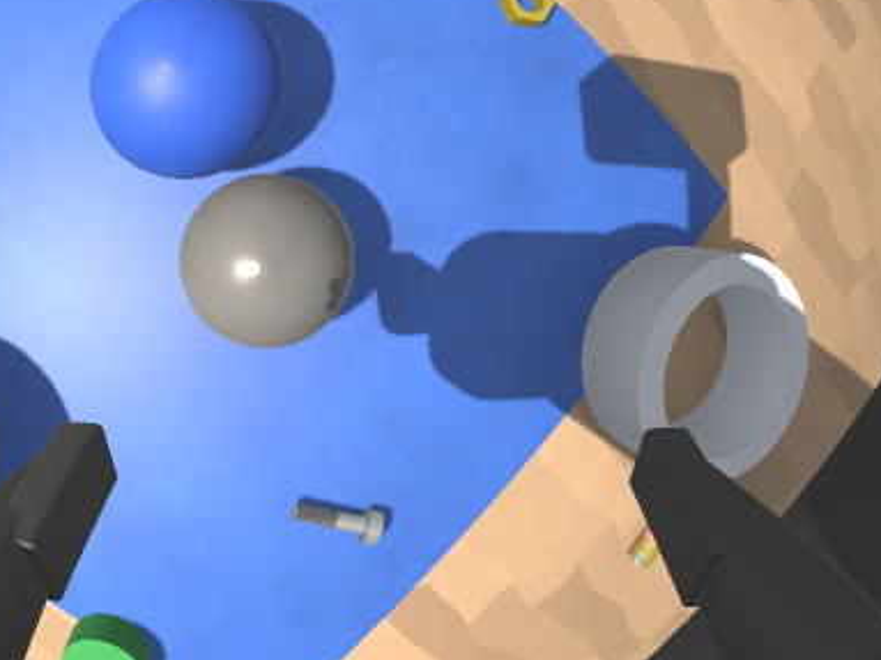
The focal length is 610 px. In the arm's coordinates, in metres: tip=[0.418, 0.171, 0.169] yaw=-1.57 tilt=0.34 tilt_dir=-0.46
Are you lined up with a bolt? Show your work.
Bolt: at (343, 520)
Where the gripper would land: (320, 325)
Offset right in the image ≈ 0.011 m
Offset up in the image ≈ -0.089 m
Image right, in the arm's axes = (cos(yaw), sin(yaw)) = (cos(-1.57), sin(-1.57)) = (0.001, -1.000)
Image up, in the arm's axes = (-sin(yaw), cos(yaw)) = (1.000, 0.001)
Move = offset right · image right + offset up · image up = 0.011 · (0.001, -1.000) + (-0.089) · (1.000, 0.001) = (-0.089, -0.011) m
Goal = tip + move = (0.418, 0.171) + (-0.089, -0.011) = (0.329, 0.160) m
Distance to move = √((-0.089)² + (-0.011)²) = 0.090 m
Lined up (within 0.02 m)? 0.090 ≥ 0.02, so no
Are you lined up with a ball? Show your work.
Ball: at (265, 261)
Where the gripper would land: (320, 325)
Offset right in the image ≈ -0.018 m
Offset up in the image ≈ 0.023 m
Image right, in the arm's axes = (cos(yaw), sin(yaw)) = (cos(-1.57), sin(-1.57)) = (0.001, -1.000)
Image up, in the arm's axes = (-sin(yaw), cos(yaw)) = (1.000, 0.001)
Move = offset right · image right + offset up · image up = -0.018 · (0.001, -1.000) + 0.023 · (1.000, 0.001) = (0.023, 0.018) m
Goal = tip + move = (0.418, 0.171) + (0.023, 0.018) = (0.441, 0.189) m
Distance to move = √(0.023² + 0.018²) = 0.029 m
Lined up (within 0.02 m)? 0.029 ≥ 0.02, so no
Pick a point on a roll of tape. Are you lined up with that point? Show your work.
Roll of tape: at (748, 366)
Where the gripper would land: (320, 325)
Offset right in the image ≈ 0.207 m
Offset up in the image ≈ -0.026 m
Image right, in the arm's axes = (cos(yaw), sin(yaw)) = (cos(-1.57), sin(-1.57)) = (0.001, -1.000)
Image up, in the arm's axes = (-sin(yaw), cos(yaw)) = (1.000, 0.001)
Move = offset right · image right + offset up · image up = 0.207 · (0.001, -1.000) + (-0.026) · (1.000, 0.001) = (-0.026, -0.207) m
Goal = tip + move = (0.418, 0.171) + (-0.026, -0.207) = (0.392, -0.036) m
Distance to move = √((-0.026)² + (-0.207)²) = 0.209 m
Lined up (within 0.02 m)? 0.209 ≥ 0.02, so no
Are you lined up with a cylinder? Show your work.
Cylinder: at (106, 658)
Where the gripper would land: (320, 325)
Offset right in the image ≈ -0.102 m
Offset up in the image ≈ -0.157 m
Image right, in the arm's axes = (cos(yaw), sin(yaw)) = (cos(-1.57), sin(-1.57)) = (0.001, -1.000)
Image up, in the arm's axes = (-sin(yaw), cos(yaw)) = (1.000, 0.001)
Move = offset right · image right + offset up · image up = -0.102 · (0.001, -1.000) + (-0.157) · (1.000, 0.001) = (-0.157, 0.102) m
Goal = tip + move = (0.418, 0.171) + (-0.157, 0.102) = (0.261, 0.273) m
Distance to move = √((-0.157)² + 0.102²) = 0.187 m
Lined up (within 0.02 m)? 0.187 ≥ 0.02, so no
